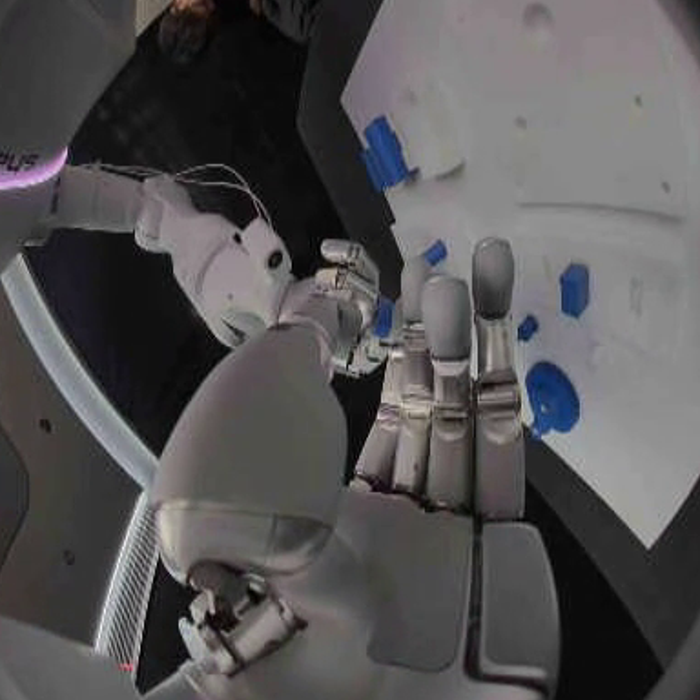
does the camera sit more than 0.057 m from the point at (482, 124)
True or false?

true

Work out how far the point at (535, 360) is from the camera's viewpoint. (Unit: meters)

Roughly 0.203 m.

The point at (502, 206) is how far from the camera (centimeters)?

It's 15.5 cm away.

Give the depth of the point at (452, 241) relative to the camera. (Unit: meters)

Estimated at 0.241 m.

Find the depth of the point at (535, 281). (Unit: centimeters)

That's 15.9 cm.

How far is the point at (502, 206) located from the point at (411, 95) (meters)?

I get 0.098 m.

